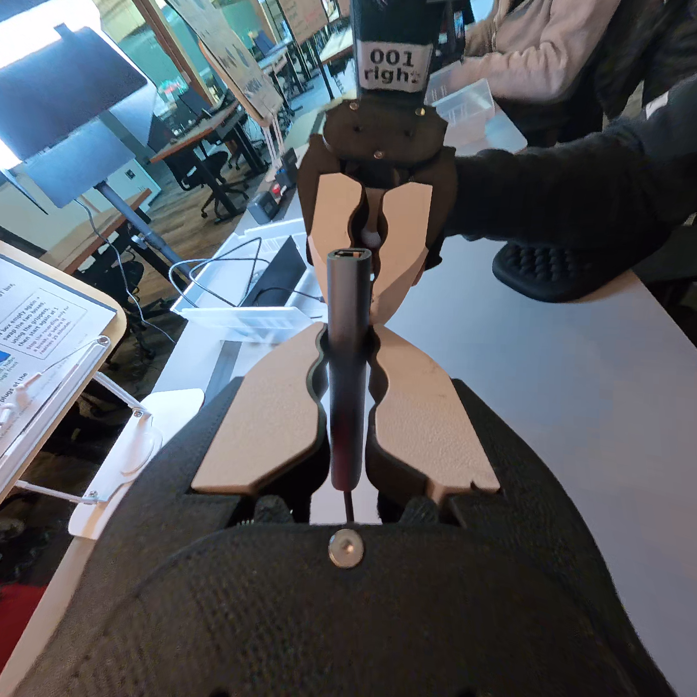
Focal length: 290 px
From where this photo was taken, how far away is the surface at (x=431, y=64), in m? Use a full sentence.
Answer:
In camera coordinates, the surface at (x=431, y=64) has a depth of 0.159 meters.
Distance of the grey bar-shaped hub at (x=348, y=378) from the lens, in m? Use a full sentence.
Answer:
The grey bar-shaped hub at (x=348, y=378) sits 0.118 meters from the camera.
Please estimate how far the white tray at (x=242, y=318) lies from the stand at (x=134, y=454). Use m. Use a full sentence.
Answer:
The white tray at (x=242, y=318) and the stand at (x=134, y=454) sit about 0.275 meters from each other.
